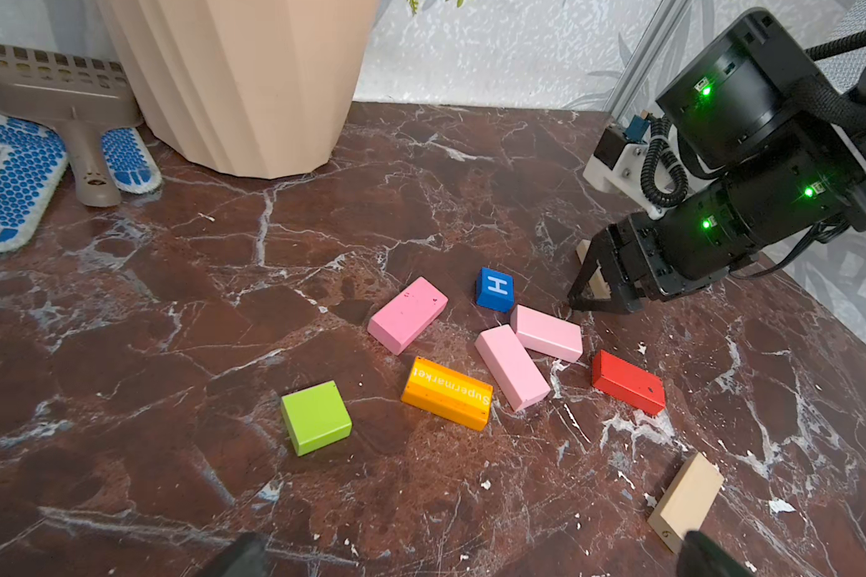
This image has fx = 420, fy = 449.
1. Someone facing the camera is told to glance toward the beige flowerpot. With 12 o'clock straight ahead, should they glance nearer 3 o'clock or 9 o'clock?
3 o'clock.
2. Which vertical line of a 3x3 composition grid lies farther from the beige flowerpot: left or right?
Right.
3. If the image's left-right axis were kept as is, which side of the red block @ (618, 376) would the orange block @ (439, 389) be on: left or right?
Left.
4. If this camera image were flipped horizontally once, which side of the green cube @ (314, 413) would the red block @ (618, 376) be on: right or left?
Left.
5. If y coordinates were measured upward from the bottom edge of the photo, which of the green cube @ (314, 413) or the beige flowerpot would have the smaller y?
The green cube.
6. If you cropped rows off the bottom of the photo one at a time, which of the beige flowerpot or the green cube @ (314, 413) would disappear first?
The green cube.
